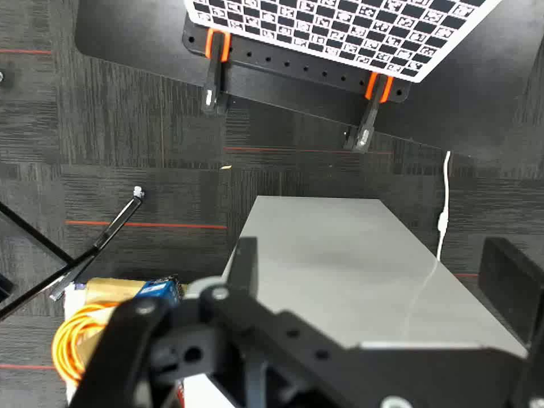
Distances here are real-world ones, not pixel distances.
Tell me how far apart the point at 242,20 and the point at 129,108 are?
1.04m

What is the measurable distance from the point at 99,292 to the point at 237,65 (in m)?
1.03

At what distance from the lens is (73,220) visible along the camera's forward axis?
5.111 feet

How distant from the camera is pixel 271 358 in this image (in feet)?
0.29

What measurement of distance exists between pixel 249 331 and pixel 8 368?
201.5 cm

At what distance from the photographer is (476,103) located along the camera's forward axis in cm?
64.2

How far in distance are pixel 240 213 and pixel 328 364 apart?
1.45m

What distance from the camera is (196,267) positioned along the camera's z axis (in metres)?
1.58

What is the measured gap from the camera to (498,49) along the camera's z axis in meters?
0.62

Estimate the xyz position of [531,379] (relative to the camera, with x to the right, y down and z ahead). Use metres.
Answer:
(0.046, 0.032, 0.073)

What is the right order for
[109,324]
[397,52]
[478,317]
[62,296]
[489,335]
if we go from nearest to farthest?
[109,324], [397,52], [489,335], [478,317], [62,296]

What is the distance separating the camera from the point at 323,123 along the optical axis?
1.44m

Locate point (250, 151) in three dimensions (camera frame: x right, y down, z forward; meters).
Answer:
(-0.076, -0.186, 1.476)

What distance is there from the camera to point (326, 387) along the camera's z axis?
0.243 ft

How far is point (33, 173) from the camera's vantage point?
5.005 feet

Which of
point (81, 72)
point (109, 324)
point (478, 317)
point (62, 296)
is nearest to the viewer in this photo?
point (109, 324)

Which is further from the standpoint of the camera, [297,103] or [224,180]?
[224,180]

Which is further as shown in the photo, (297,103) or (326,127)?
(326,127)

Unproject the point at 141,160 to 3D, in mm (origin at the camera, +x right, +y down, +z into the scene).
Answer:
(-462, -154, 1499)

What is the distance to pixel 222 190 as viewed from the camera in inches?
59.49

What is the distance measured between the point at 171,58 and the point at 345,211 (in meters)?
0.86

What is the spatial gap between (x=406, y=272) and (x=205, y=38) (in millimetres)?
575

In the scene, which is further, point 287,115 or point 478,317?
point 287,115
